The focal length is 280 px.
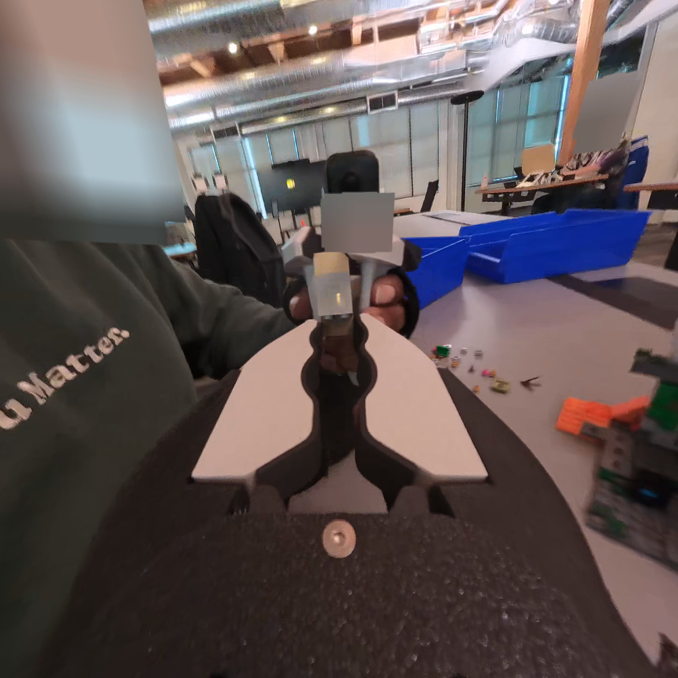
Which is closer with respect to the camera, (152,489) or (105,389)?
(152,489)

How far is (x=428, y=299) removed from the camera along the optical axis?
545 millimetres

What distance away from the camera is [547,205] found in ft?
10.117

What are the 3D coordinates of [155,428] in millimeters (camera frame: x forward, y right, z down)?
(222, -143, 70)

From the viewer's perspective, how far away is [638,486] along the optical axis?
180mm

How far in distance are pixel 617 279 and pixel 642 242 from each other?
13.780ft

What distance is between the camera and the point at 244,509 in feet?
0.205

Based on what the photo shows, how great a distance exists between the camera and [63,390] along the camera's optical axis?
0.575 ft

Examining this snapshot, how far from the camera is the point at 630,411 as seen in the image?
234mm

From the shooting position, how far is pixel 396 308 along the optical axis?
206mm

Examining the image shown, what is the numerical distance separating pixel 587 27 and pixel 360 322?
527.4cm

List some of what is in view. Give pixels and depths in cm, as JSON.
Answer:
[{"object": "grey table", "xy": [532, 330], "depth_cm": 40.9}, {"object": "partly built lego model", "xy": [642, 458], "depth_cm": 20.8}]

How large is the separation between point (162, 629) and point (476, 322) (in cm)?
48.5

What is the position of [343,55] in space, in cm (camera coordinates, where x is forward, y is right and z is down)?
(444.2, 6.9, -442.5)

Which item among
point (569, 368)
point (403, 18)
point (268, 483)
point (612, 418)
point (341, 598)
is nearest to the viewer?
point (341, 598)

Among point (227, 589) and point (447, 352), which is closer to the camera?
point (227, 589)

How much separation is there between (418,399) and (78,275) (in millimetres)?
271

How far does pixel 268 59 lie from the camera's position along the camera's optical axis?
452.4cm
